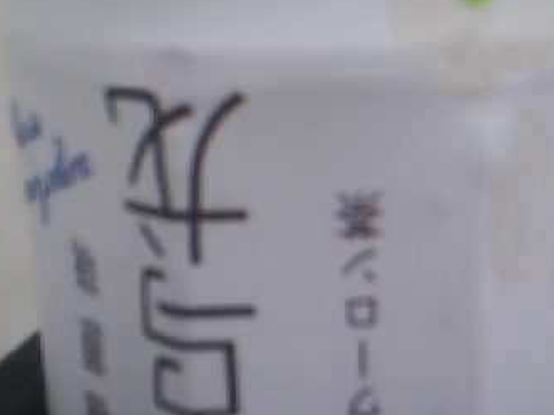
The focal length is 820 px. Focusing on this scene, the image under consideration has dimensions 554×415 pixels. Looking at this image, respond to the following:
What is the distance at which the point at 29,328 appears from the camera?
0.945ft

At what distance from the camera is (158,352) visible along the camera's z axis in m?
0.073

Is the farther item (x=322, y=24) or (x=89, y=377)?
(x=89, y=377)

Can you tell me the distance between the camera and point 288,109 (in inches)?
2.45

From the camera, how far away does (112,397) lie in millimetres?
79

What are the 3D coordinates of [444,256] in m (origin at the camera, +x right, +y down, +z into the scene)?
(0.014, 0.004, 0.067)

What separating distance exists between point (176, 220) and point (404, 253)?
0.019 metres

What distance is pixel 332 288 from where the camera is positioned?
2.64 inches

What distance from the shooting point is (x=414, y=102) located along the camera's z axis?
0.062 metres

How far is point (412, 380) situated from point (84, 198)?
0.032 m

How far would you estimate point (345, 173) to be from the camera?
2.51 inches

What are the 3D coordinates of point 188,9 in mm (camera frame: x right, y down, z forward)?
(-7, -15, 62)

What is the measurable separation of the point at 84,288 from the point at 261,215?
0.021 metres

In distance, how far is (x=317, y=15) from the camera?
6.0 centimetres

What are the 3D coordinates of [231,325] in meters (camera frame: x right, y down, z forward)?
(-0.004, 0.010, 0.069)

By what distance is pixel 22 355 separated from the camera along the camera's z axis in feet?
0.324

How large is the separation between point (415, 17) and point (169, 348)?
34mm

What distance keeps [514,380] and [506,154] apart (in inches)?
0.85
